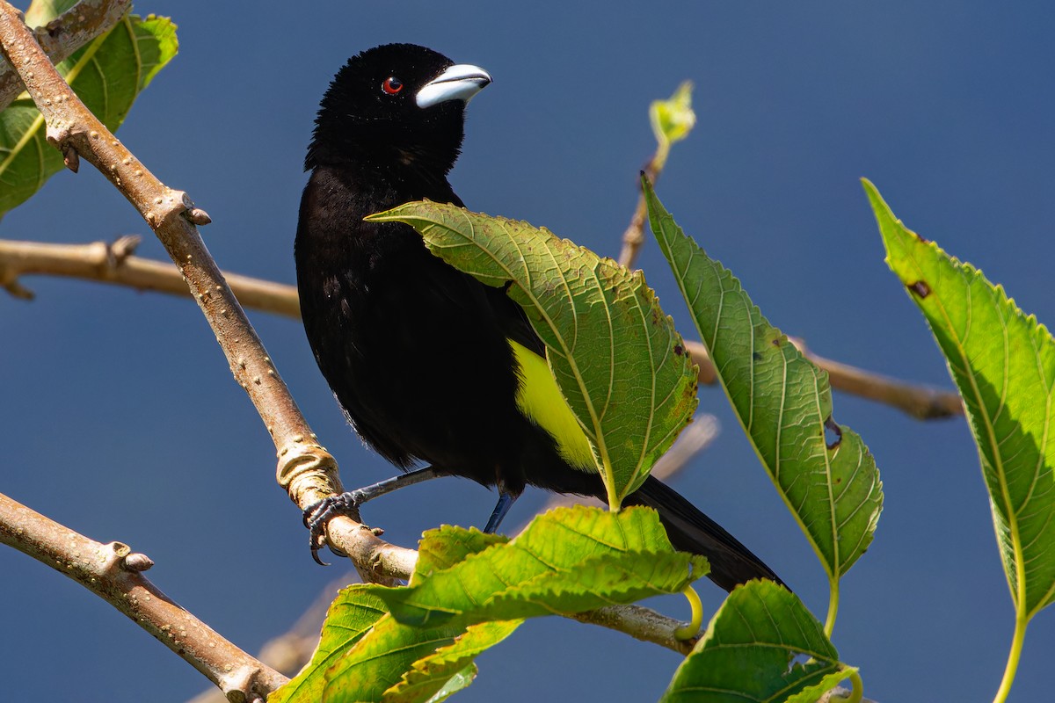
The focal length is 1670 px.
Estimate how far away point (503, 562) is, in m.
0.239
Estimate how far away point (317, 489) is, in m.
0.335
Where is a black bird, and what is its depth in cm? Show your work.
Position in the image: (439, 315)
Edges: (321, 107), (726, 588)
Span in the image = √((726 − 321)² + (588 − 107)²) = 629 px
Real span ≈ 15.5 cm
Depth = focal length × real span ÷ span in the image = 1670 × 15.5 ÷ 629 = 41.2 cm
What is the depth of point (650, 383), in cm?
26.1
